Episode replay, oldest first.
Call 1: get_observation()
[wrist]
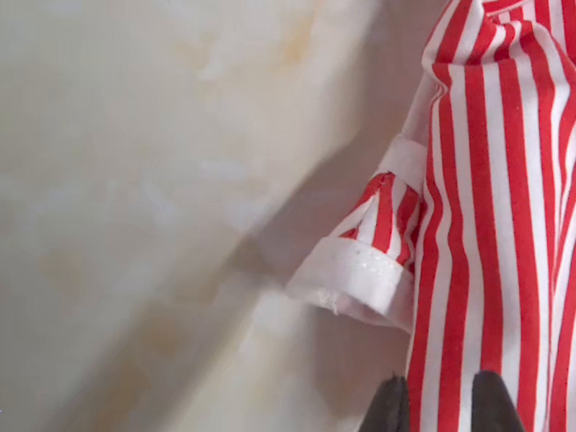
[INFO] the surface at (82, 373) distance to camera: 5.6 in
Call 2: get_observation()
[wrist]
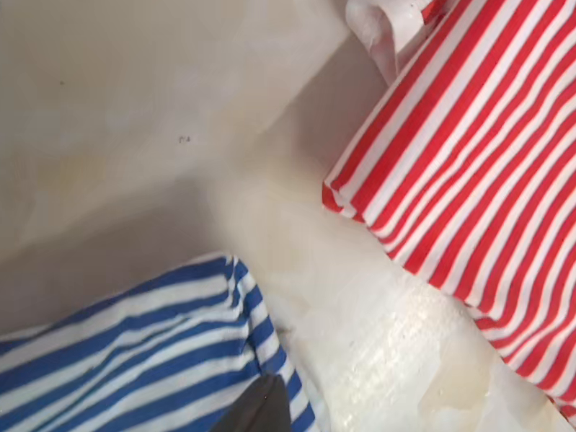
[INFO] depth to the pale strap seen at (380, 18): 6.3 in
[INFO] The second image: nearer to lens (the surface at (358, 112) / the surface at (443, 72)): The surface at (443, 72)
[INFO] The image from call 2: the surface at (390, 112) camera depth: 5.9 in
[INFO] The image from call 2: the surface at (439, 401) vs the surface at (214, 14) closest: The surface at (214, 14)
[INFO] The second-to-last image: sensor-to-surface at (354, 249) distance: 5.2 in
